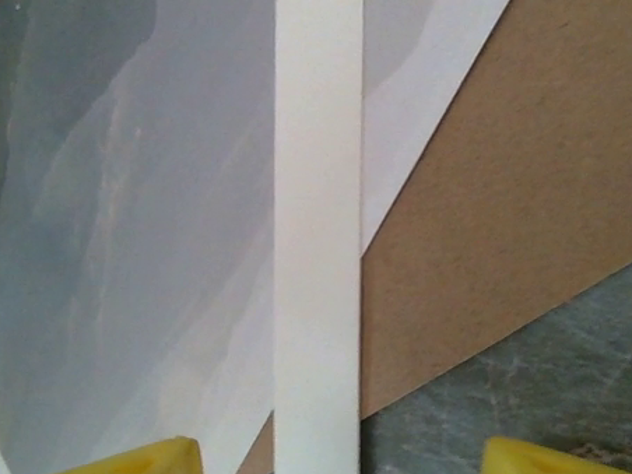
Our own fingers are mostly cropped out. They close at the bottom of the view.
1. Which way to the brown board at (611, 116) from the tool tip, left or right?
Right
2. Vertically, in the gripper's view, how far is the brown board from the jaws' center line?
5.5 cm up
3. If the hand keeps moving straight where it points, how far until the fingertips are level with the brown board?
2.1 cm
